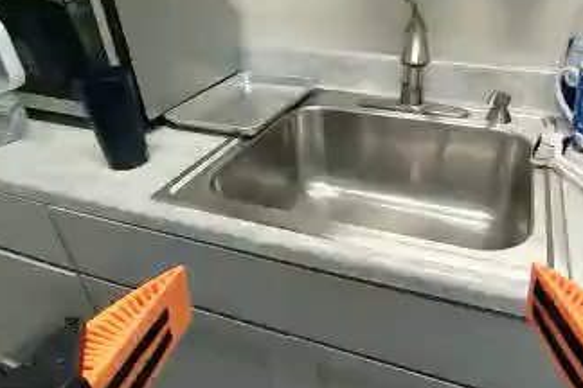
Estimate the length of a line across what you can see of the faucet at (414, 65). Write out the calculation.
True size ≈ 20.2 cm
Edge pixels: (413, 105), (417, 8)
Apparent size = √((417 - 413)² + (105 - 8)²) = 97 px
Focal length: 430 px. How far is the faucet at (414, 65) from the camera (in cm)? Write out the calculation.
Distance = focal length × true size / apparent size = 430 × 20.2 / 97 = 89.5 cm
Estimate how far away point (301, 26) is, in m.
1.044
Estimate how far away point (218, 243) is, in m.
0.628
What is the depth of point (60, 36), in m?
0.802
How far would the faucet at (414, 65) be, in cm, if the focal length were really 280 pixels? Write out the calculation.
Distance = focal length × true size / apparent size = 280 × 20.2 / 97 = 58.3 cm
